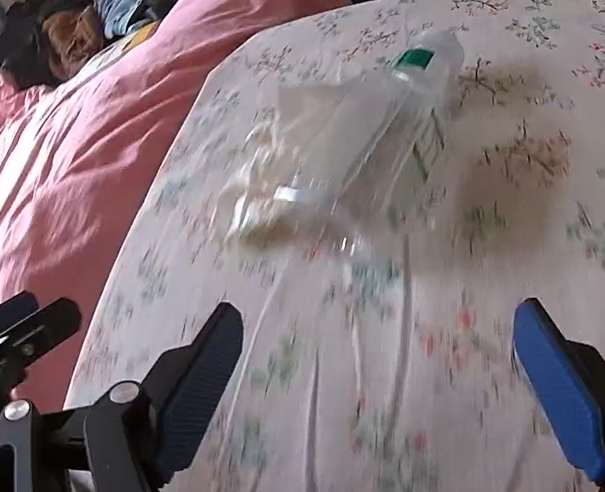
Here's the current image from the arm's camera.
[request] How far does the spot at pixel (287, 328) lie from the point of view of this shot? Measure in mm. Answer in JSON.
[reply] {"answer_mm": 221}
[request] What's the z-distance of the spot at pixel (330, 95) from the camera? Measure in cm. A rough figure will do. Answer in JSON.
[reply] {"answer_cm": 23}
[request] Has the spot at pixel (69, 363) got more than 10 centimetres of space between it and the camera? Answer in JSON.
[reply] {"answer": true}
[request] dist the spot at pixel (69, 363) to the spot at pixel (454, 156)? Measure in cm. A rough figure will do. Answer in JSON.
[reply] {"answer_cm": 35}
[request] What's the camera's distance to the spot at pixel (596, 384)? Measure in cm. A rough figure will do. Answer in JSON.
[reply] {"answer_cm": 7}
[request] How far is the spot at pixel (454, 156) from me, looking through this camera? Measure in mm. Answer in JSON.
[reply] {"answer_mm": 231}
